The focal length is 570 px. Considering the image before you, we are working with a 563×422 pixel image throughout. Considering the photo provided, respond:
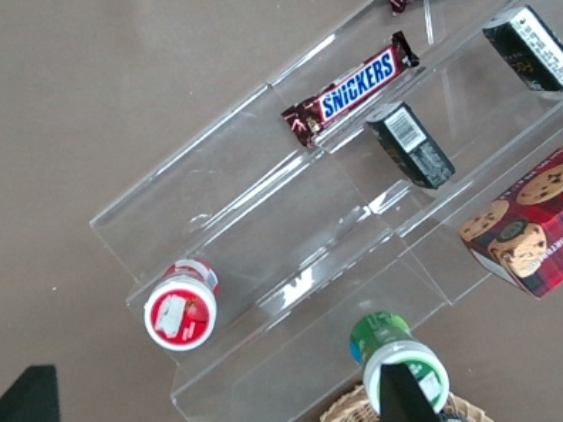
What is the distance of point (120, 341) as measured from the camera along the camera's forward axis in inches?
23.98

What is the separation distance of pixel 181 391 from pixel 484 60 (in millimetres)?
440

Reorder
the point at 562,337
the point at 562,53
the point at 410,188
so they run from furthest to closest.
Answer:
the point at 562,337, the point at 410,188, the point at 562,53

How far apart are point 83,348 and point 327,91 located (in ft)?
1.228

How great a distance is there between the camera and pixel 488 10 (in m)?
0.565

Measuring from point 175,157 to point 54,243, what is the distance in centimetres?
15.7

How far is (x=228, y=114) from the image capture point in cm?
57.5

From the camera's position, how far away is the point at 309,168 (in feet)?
1.927

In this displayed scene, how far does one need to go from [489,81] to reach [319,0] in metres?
0.196

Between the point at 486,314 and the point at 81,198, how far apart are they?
17.65 inches

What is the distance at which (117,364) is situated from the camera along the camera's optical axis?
24.11 inches

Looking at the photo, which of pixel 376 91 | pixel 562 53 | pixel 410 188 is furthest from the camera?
pixel 410 188

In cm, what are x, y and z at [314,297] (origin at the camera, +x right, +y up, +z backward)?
(2.9, -7.6, -50.6)

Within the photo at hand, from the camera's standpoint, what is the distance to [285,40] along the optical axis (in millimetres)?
570

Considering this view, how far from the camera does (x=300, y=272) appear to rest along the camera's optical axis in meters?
0.597

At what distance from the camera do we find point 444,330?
625mm

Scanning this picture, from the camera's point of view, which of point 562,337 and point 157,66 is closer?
point 157,66

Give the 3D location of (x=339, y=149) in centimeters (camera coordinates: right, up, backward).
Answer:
(6.0, 6.5, -59.4)

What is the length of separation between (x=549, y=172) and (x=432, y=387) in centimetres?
18.0

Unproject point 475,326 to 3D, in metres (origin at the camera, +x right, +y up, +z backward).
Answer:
(0.208, -0.123, -0.627)

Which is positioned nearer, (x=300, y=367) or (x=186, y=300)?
(x=186, y=300)

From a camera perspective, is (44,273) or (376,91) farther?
(44,273)

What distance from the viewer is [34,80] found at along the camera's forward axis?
560 millimetres
